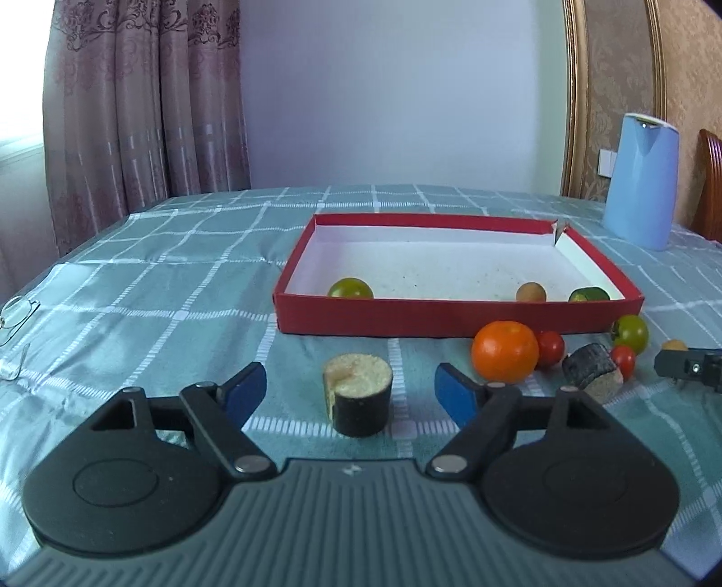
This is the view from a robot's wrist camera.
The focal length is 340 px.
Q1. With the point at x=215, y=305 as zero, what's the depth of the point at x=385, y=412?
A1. -12.1 cm

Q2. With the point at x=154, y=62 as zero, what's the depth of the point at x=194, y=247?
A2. -31.9 cm

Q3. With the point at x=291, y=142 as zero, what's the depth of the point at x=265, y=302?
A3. -92.6 cm

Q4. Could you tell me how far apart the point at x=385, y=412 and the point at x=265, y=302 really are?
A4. 15.9 cm

